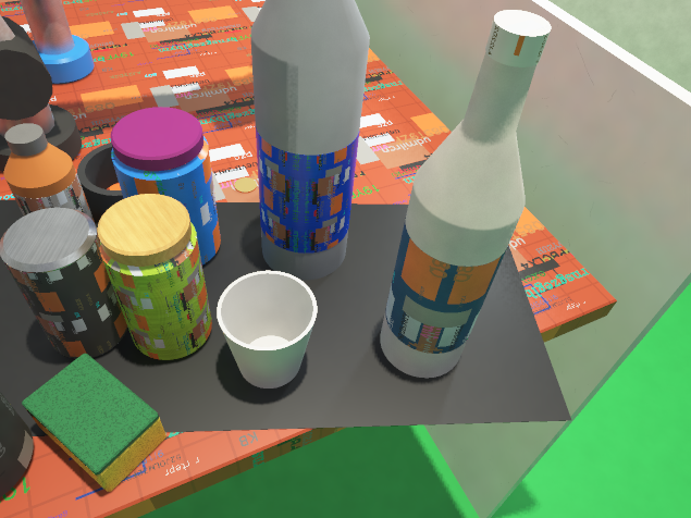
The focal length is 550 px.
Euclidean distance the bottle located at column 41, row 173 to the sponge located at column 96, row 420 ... 23.0 centimeters.
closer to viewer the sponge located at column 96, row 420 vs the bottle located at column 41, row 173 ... The sponge.
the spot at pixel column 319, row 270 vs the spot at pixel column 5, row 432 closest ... The spot at pixel column 5, row 432.
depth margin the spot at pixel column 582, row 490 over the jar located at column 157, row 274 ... 87.1 centimeters.
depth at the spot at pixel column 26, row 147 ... 47.3 centimeters.
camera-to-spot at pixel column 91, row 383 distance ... 41.6 centimeters.
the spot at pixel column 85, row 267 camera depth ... 40.5 centimeters.
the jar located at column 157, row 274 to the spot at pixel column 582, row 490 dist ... 121.8 centimeters.
